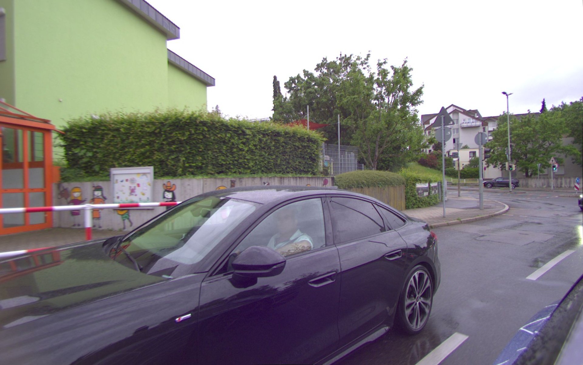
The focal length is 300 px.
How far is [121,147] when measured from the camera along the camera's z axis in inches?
349

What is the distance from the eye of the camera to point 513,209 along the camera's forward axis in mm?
14976

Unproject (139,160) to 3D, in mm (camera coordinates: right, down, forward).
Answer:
(-4289, -509, 8731)

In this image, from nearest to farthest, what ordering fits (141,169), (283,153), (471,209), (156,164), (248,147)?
(141,169)
(156,164)
(248,147)
(283,153)
(471,209)

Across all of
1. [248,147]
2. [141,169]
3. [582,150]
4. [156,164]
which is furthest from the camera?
[582,150]

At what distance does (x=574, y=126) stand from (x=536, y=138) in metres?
4.67

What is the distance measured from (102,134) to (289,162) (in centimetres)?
597

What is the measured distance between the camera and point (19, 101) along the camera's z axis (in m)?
11.2

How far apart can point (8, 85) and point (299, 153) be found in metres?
11.0

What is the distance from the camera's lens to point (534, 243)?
23.7ft

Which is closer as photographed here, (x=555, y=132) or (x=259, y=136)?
(x=259, y=136)

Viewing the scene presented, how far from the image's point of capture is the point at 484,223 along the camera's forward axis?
406 inches

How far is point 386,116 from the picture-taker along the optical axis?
25594 mm

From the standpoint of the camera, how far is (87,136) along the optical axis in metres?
9.23

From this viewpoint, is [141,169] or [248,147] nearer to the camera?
[141,169]

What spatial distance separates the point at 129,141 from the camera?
28.9 ft

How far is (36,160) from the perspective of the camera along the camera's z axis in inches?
349

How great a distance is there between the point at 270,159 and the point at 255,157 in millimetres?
594

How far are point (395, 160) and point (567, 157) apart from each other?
27.0 metres

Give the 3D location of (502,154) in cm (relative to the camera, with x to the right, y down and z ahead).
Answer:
(3325, -364, 4668)

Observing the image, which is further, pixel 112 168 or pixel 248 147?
pixel 248 147

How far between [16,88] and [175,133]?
24.8ft

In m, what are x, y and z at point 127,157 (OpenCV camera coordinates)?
(-4.69, -0.61, 8.81)
